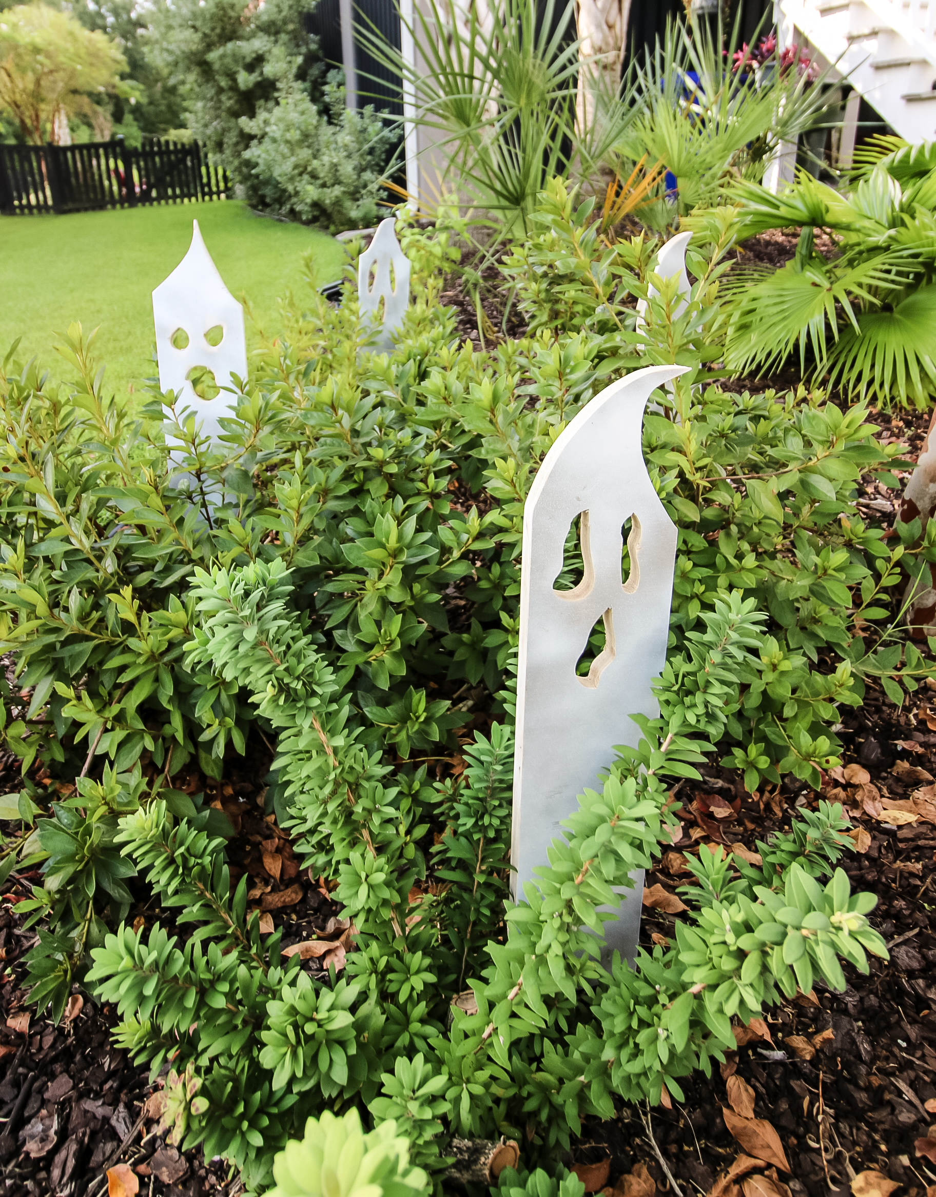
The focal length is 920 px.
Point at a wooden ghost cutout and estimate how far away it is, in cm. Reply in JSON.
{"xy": [568, 620], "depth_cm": 82.0}
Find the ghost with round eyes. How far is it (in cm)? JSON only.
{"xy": [200, 338], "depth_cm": 134.0}
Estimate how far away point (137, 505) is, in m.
1.07
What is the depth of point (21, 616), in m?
1.05
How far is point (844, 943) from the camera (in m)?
0.66
